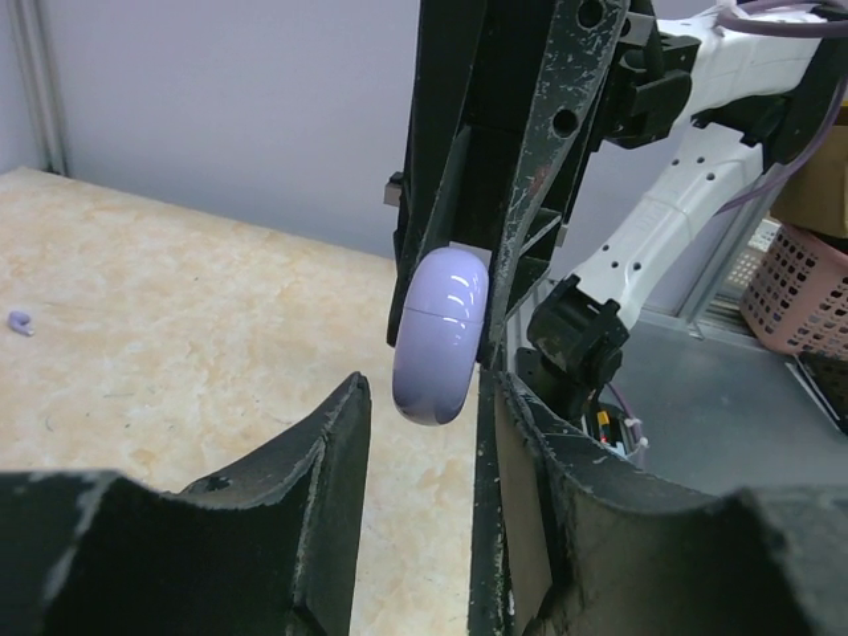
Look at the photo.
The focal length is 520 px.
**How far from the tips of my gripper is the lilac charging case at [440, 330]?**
0.032 metres

